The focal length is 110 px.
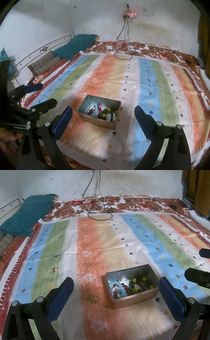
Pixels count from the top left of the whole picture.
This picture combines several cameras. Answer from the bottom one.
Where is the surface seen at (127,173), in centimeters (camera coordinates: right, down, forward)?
(21.7, -86.4, 84.2)

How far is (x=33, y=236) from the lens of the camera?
22.11 inches

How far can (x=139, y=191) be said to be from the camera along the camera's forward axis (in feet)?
3.231

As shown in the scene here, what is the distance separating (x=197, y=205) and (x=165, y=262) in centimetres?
102.2

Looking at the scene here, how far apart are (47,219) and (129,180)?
0.912m

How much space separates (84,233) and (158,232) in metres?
0.443

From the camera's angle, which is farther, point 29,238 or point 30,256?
point 29,238

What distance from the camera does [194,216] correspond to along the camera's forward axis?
782 mm

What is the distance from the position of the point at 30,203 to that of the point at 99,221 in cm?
68.5

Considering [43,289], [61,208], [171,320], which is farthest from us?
[61,208]

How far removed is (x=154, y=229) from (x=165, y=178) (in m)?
0.921

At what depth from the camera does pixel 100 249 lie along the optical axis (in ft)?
1.551

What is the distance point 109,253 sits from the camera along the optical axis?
0.452 metres

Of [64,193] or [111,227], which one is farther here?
[64,193]

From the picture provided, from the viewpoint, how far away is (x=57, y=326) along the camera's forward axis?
217 mm

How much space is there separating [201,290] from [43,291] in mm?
582

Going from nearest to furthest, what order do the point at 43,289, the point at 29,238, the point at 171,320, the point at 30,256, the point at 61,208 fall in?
the point at 171,320, the point at 43,289, the point at 30,256, the point at 29,238, the point at 61,208

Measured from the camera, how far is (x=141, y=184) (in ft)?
3.058

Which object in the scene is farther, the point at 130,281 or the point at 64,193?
the point at 64,193

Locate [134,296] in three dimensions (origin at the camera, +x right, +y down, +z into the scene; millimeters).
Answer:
(69, 103, 236)

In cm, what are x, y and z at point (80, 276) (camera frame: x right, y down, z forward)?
(-8.4, 7.6, 34.9)

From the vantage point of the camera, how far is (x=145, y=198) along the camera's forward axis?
1.001 m

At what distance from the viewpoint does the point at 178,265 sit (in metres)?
0.372
